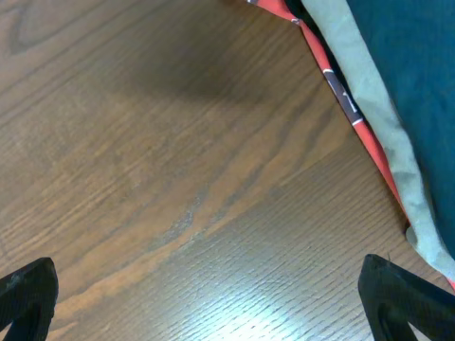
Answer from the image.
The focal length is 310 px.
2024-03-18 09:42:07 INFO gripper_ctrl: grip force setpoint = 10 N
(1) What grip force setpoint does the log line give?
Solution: The log line gives a grip force setpoint of 10 N.
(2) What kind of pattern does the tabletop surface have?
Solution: It has a wood grain pattern with streaks running diagonally.
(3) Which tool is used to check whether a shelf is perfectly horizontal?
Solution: A spirit level
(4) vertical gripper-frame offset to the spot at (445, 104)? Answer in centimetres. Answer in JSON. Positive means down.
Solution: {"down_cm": -2.8}
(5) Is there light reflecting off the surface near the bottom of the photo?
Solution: Yes, there's a bright patch of reflected light near the bottom.
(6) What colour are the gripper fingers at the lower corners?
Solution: Black
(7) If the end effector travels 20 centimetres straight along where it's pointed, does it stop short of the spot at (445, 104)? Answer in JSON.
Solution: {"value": false}
